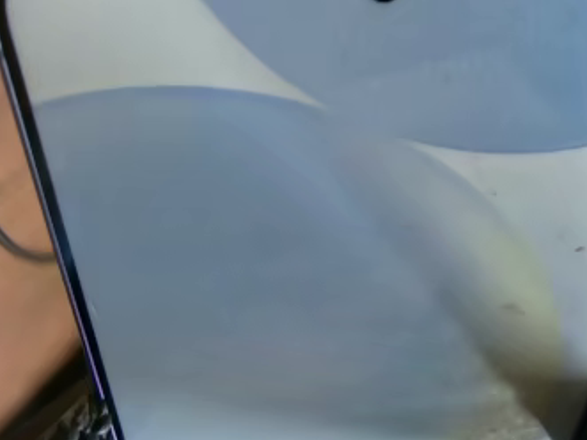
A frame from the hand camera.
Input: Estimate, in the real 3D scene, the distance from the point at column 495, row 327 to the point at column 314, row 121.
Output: 38 millimeters
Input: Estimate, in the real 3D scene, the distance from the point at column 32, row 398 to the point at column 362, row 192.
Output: 408 millimeters
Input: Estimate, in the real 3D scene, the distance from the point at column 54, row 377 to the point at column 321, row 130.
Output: 414 millimeters
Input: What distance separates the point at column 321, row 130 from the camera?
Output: 62 millimeters
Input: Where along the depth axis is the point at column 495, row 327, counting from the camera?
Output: 76 millimeters
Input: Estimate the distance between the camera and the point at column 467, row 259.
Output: 70 millimeters
